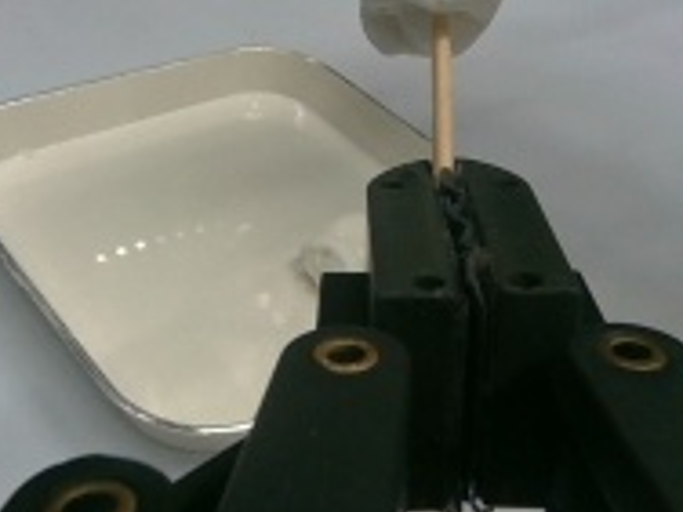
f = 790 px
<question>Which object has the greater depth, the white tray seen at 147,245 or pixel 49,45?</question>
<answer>Pixel 49,45 is further away.</answer>
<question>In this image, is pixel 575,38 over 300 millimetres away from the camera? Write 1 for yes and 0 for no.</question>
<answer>1</answer>
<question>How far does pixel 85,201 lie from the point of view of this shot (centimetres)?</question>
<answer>Roughly 26.0 centimetres from the viewpoint.</answer>
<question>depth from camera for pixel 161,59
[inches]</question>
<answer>13.3 inches from the camera.</answer>
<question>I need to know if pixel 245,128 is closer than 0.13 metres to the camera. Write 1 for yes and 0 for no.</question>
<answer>0</answer>
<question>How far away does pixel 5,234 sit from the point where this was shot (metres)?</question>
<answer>That's 0.244 metres.</answer>
